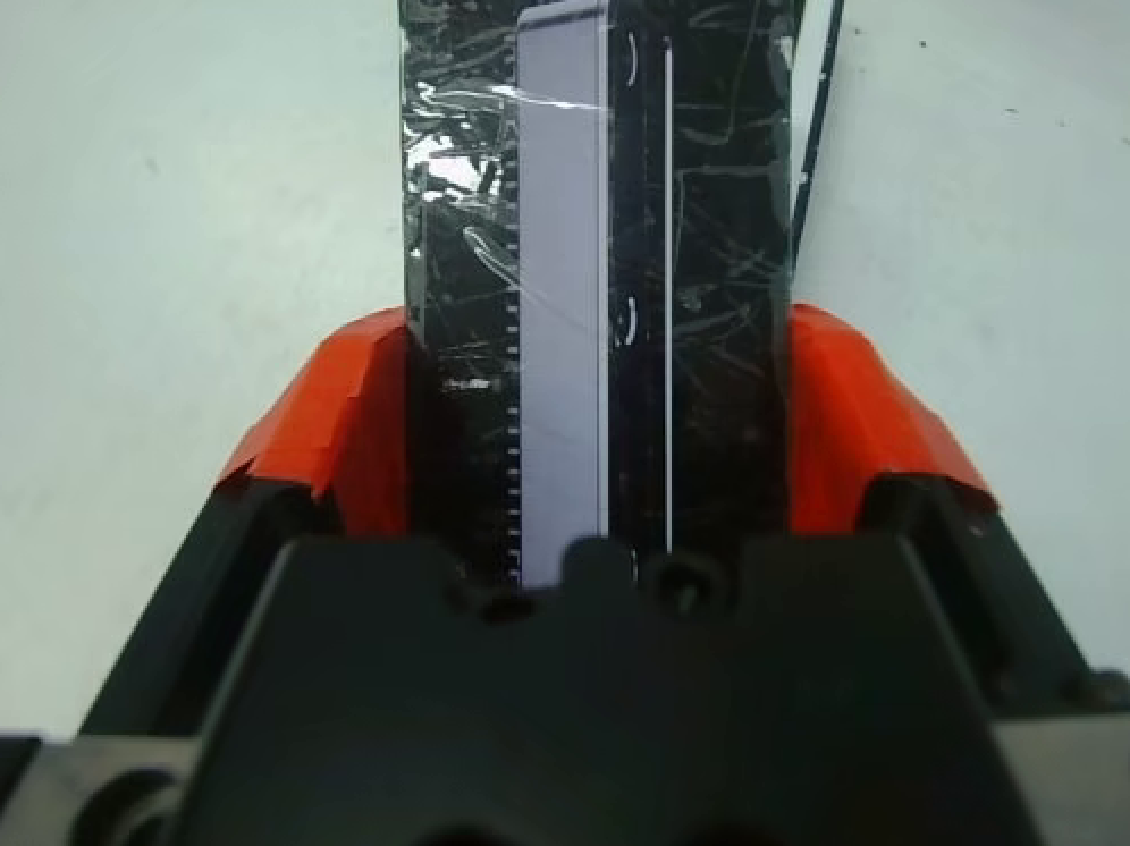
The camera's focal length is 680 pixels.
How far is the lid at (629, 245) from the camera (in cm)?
10.8
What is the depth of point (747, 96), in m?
0.106
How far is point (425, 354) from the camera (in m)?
0.111
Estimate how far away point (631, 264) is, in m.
0.107
